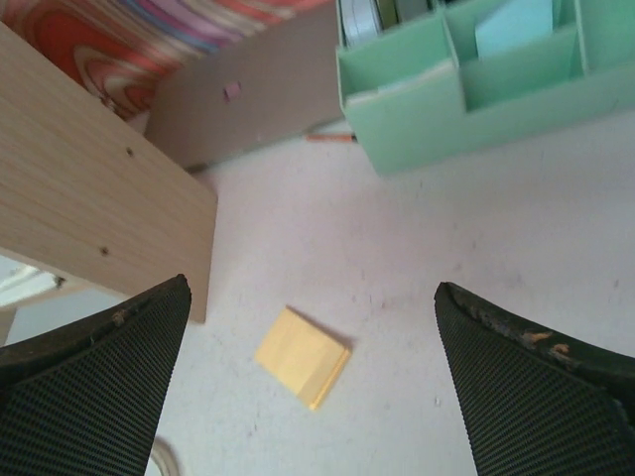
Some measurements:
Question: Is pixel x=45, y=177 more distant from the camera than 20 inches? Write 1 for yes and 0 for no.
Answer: 0

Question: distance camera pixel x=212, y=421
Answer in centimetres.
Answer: 32.5 centimetres

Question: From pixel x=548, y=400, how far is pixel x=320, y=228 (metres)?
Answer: 0.291 metres

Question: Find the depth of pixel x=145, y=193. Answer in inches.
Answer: 13.5 inches

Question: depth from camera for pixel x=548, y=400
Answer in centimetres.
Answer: 7.8 centimetres

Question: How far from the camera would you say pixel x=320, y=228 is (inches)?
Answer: 14.3 inches

